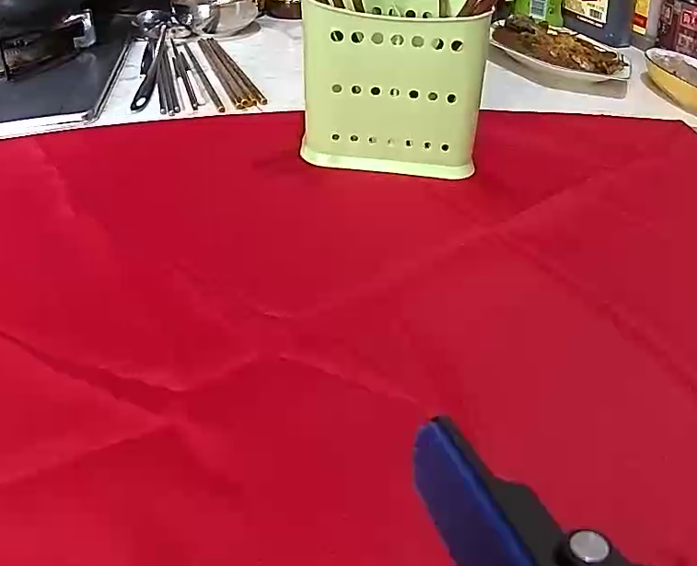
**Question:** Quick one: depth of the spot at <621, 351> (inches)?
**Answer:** 12.4 in.

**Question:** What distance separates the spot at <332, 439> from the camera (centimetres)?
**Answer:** 25.8 cm.

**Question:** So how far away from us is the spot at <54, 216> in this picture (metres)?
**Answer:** 0.371 m.

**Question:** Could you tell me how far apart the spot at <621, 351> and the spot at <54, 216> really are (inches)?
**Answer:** 15.5 in.

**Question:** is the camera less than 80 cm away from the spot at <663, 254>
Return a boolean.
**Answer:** True

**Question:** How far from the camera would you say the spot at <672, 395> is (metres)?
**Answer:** 0.293 m.

